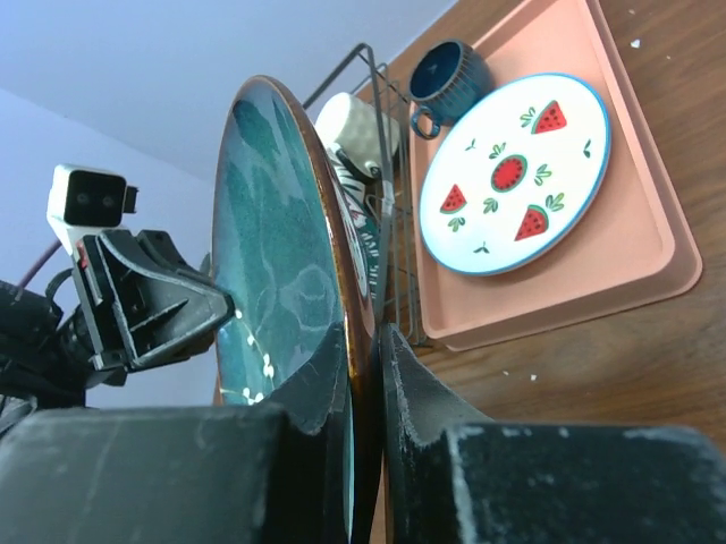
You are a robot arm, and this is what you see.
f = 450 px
(1) Which edge of the photo, right or left, is the plate near (515, 175) nearer to?
Solution: right
(2) A puck slides from the plate near (515, 175) horizontally toward the left border of the image. Will it go over the image's central vertical line?
Solution: yes
